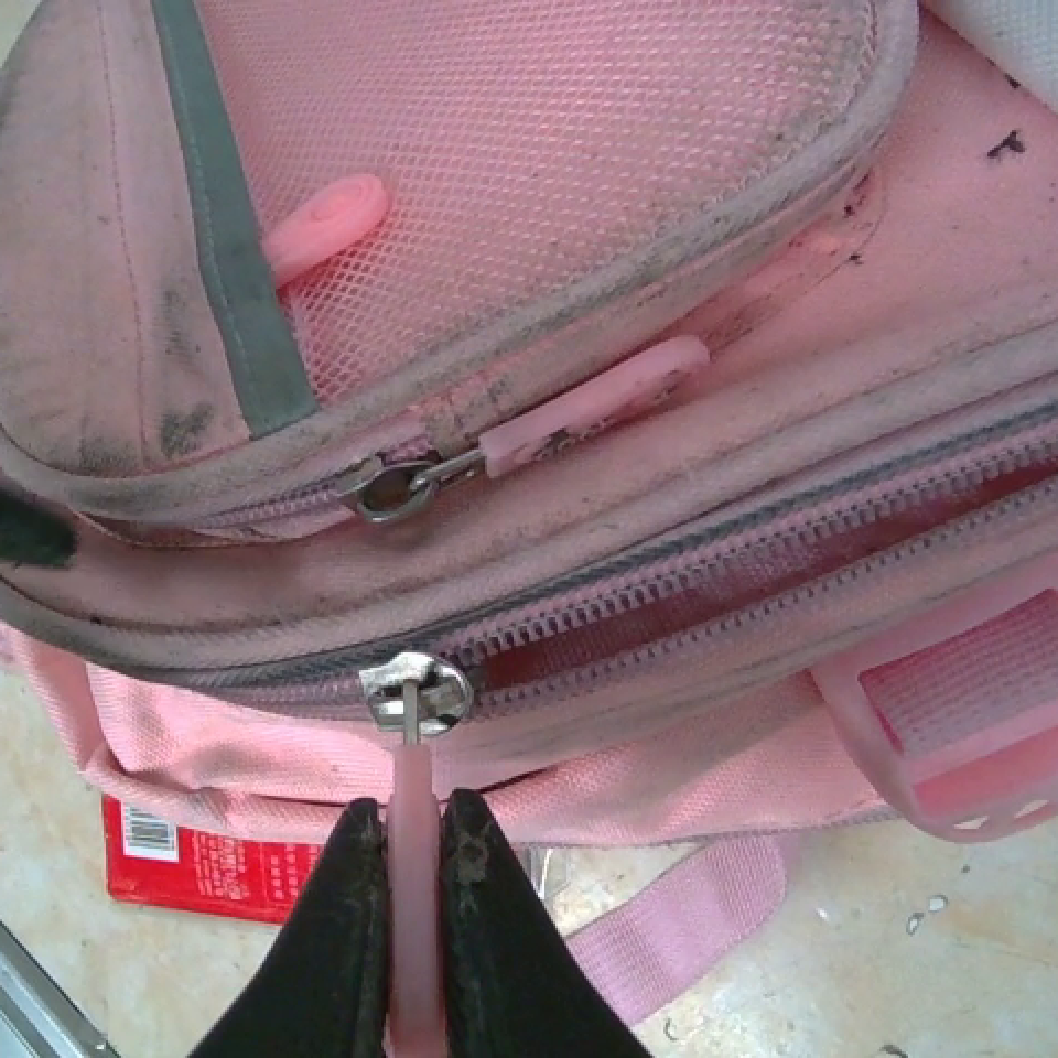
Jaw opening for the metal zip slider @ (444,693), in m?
It measures about 0.013 m.
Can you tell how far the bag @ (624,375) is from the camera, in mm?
The depth is 106 mm.
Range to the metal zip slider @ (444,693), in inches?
4.2 in.
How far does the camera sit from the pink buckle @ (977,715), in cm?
The depth is 11.9 cm.
